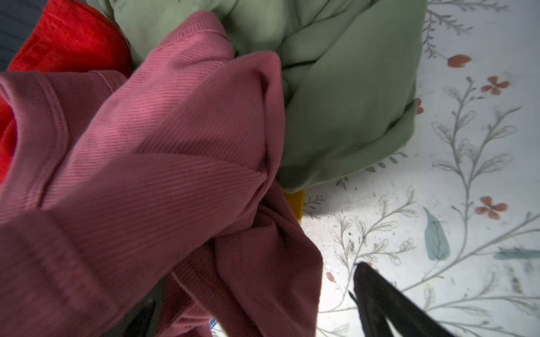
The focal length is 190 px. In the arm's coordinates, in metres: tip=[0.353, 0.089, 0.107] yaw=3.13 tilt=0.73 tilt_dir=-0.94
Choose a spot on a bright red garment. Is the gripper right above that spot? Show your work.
Bright red garment: pixel (74, 41)
Where the gripper would land: (307, 231)
Offset right in the picture ~ -0.132 m
Offset up in the picture ~ 0.137 m
Picture right, in the arm's axes = (cos(yaw), sin(yaw)) = (cos(3.13), sin(3.13)) = (-1.000, 0.012)
Picture up, in the arm's axes = (-sin(yaw), cos(yaw)) = (-0.012, -1.000)
Move = offset right * picture right + offset up * picture up = -0.132 * (-1.000, 0.012) + 0.137 * (-0.012, -1.000) = (0.130, -0.139) m
New position = tip + move = (0.353, 0.089) + (0.130, -0.139) = (0.483, -0.050) m
Length of the move = sqrt(0.130**2 + (-0.139)**2) = 0.190 m
Lined up (within 0.02 m)? 0.190 >= 0.02, so no
